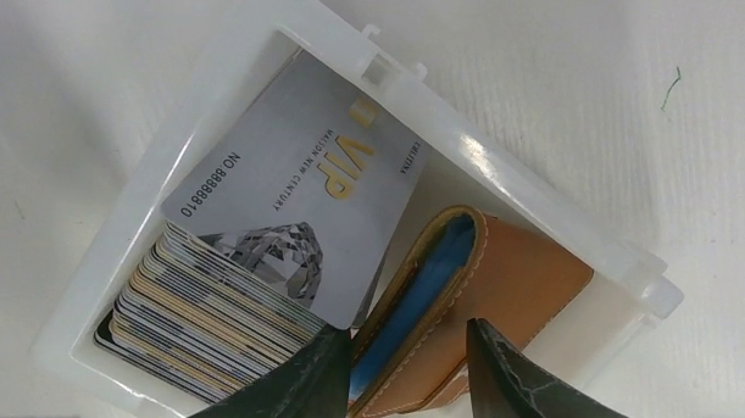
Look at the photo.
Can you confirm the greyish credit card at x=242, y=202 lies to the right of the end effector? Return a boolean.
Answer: false
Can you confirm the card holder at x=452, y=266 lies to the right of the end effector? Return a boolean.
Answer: true
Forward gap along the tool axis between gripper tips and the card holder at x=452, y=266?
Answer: The card holder at x=452, y=266: 0.012 meters.
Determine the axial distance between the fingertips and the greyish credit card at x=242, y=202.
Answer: Approx. 0.016 meters.
